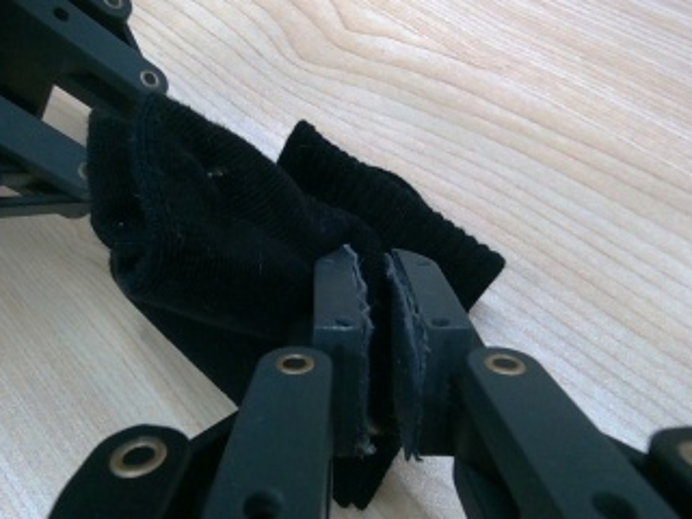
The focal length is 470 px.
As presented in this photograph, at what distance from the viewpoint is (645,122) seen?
0.549 feet

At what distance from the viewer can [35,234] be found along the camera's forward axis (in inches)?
6.42

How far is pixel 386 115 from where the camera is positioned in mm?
176

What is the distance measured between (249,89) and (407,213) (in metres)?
0.102

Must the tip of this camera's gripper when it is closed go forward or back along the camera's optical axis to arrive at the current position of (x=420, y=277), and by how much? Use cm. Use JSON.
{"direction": "back", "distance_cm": 2.2}

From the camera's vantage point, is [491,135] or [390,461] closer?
[390,461]

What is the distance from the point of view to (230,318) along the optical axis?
9.4 cm

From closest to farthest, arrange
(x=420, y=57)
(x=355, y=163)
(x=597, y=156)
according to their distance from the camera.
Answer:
(x=355, y=163) → (x=597, y=156) → (x=420, y=57)

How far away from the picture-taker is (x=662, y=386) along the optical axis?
12.9 centimetres

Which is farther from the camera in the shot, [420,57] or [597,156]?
[420,57]

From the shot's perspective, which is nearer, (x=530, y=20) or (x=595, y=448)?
(x=595, y=448)

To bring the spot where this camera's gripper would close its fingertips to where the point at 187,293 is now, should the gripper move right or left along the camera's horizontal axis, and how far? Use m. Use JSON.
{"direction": "left", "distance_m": 0.035}

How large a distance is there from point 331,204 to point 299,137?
20mm

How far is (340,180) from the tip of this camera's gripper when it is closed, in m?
0.034

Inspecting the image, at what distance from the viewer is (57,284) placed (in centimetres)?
15.4

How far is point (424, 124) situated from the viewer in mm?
173

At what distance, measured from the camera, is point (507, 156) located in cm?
16.5

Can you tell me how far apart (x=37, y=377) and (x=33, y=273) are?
38 millimetres

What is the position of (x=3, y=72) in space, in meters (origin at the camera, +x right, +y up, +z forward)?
(-0.092, 0.050, 0.121)

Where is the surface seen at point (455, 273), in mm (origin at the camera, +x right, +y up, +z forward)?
(28, -4, 122)

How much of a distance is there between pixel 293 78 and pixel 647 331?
151 mm

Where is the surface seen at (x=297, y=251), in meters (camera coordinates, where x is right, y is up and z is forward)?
(-0.010, 0.002, 0.098)

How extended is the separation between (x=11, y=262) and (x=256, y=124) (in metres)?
0.100

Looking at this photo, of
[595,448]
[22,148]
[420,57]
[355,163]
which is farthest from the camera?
[420,57]

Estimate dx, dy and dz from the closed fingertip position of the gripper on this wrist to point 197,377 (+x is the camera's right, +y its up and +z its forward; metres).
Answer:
(-0.049, -0.026, 0.025)

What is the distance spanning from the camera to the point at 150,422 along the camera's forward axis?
13.2 cm

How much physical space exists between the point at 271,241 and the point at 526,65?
5.53 inches
